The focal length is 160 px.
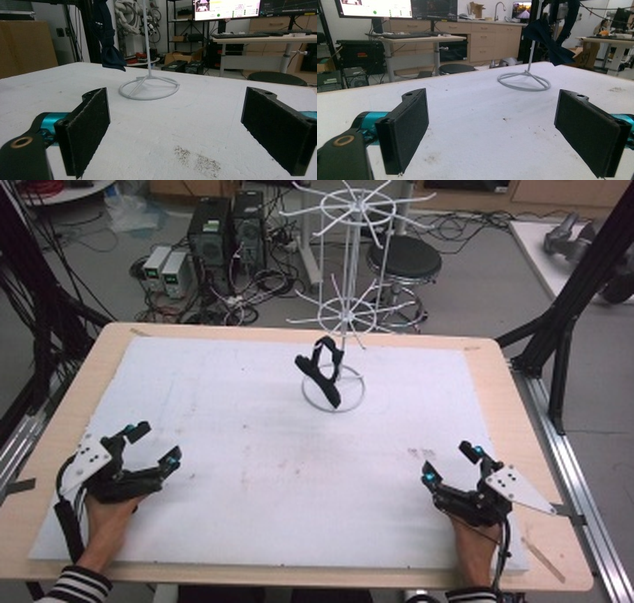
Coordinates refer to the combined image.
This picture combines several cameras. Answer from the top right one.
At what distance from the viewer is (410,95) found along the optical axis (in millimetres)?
89

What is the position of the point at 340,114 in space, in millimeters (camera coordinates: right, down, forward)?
(-208, 37, 248)

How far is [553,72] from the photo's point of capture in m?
0.55

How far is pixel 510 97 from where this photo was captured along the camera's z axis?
13.25 inches

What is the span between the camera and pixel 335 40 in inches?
92.94

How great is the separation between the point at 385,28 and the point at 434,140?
8.926 ft

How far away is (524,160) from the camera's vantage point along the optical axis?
0.590 ft

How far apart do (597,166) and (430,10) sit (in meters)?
2.00

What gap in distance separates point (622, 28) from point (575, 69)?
76.70 inches

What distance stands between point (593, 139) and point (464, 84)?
335 mm

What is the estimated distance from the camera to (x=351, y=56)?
221.9cm

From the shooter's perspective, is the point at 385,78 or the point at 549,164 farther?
the point at 385,78

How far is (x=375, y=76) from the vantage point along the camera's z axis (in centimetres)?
229.5

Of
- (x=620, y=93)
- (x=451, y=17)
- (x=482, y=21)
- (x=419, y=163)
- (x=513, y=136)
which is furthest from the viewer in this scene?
(x=482, y=21)

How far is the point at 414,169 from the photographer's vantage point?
162 millimetres

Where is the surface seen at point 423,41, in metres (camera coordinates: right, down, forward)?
(-0.456, -0.423, 1.418)

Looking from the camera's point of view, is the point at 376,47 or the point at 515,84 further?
the point at 376,47
